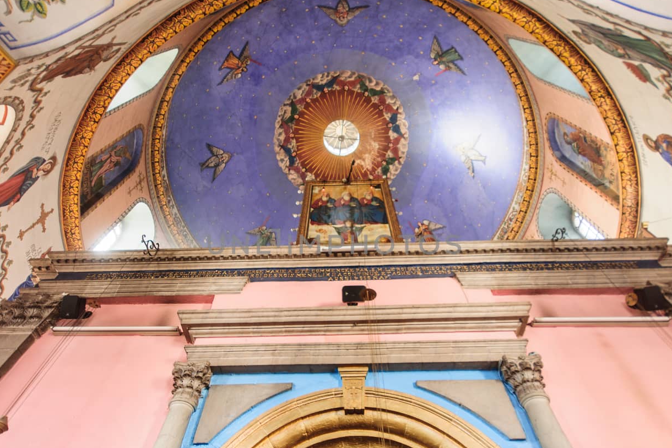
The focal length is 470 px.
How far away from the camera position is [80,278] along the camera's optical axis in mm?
8212

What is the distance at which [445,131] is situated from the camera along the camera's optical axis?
550 inches

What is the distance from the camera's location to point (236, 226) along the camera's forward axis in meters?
14.1

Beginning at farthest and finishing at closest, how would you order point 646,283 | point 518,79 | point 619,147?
point 518,79
point 619,147
point 646,283

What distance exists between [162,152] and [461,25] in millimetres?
8646

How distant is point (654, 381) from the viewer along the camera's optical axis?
5.94m

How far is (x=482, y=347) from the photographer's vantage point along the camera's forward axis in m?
6.28

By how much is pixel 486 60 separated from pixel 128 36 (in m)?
8.67

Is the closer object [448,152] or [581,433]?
[581,433]

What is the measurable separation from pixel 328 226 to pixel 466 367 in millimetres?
5050

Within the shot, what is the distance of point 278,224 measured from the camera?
47.0 feet

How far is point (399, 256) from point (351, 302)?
5.69 ft

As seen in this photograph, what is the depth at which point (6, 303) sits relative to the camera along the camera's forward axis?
24.1ft

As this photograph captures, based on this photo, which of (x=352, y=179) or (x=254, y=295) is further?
(x=352, y=179)

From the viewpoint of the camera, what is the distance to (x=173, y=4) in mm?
9139

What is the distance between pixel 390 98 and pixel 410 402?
10379 mm

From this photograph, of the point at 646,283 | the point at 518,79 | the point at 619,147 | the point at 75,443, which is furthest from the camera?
the point at 518,79

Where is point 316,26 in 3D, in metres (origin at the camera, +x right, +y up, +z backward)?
(-0.53, 5.45, -13.14)

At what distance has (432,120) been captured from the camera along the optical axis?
14022mm

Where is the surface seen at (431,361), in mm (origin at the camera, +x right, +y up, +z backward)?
(1265, -1841, -6154)

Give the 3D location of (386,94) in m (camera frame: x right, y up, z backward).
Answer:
(1.51, 3.86, -14.16)

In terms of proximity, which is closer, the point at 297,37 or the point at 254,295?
the point at 254,295

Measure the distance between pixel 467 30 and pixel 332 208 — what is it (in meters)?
5.84
